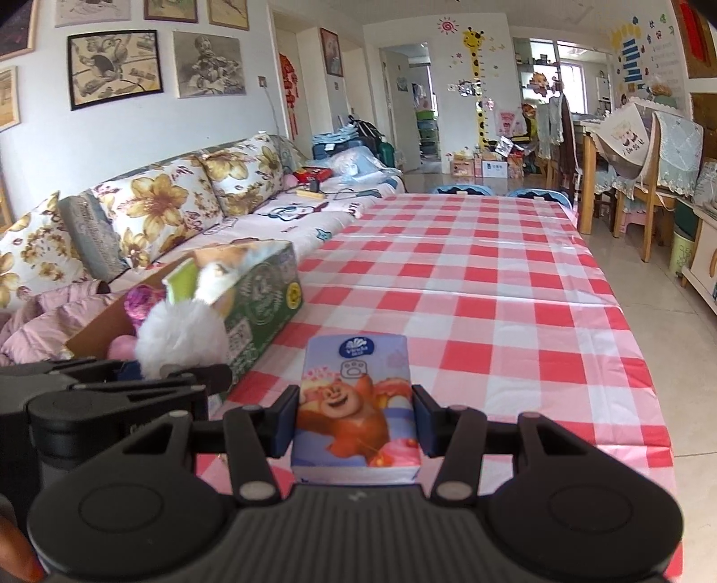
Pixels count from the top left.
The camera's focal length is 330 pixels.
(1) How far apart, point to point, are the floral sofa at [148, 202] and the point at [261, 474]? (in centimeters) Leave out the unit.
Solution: 116.4
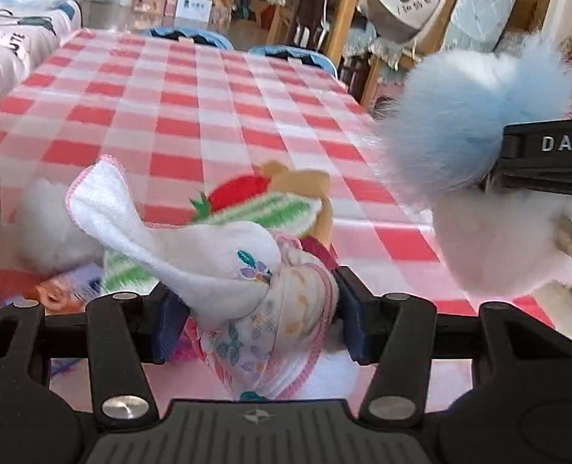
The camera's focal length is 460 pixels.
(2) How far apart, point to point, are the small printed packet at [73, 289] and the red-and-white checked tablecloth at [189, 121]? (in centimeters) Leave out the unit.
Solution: 34.4
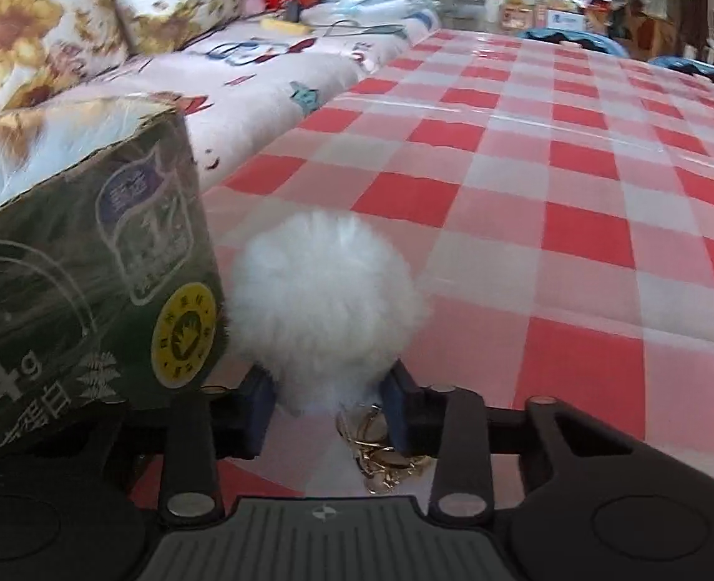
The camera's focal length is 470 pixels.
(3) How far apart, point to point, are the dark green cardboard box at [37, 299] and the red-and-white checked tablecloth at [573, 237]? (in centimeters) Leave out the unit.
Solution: 23.1
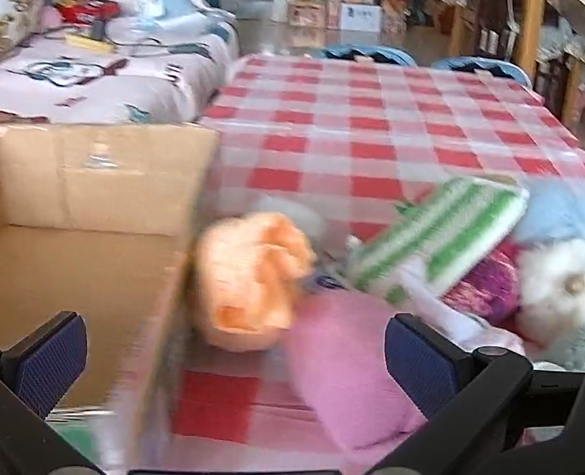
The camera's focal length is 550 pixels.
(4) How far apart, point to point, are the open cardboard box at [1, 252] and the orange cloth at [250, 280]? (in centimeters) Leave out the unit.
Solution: 20.9
